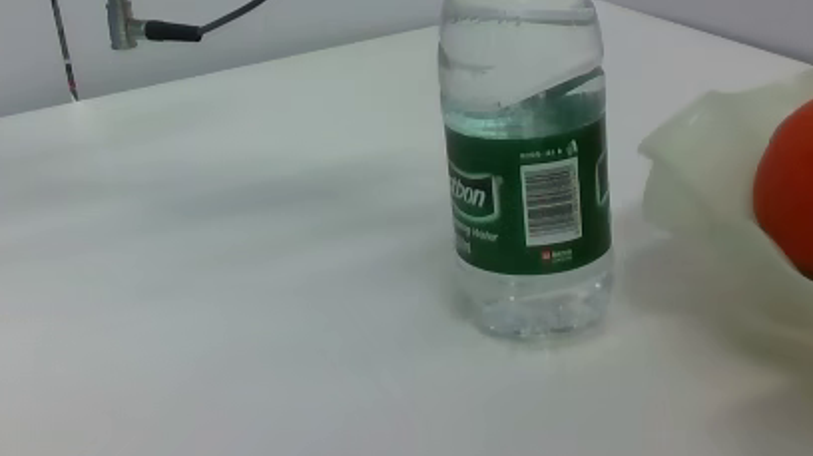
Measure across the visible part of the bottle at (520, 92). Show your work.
Physical size ≈ 5.8 cm
Endpoints: (443, 96), (604, 88)
Apparent size = √((604 − 443)² + (96 − 88)²) = 161 px
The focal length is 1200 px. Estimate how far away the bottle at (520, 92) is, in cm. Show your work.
Depth = focal length × physical size ÷ apparent size = 1200 × 5.8 ÷ 161 = 43.2 cm
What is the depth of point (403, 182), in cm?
63.4
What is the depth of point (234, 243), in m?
0.585
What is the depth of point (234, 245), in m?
0.583
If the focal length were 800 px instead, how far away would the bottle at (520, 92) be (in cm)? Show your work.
Depth = focal length × physical size ÷ apparent size = 800 × 5.8 ÷ 161 = 28.8 cm
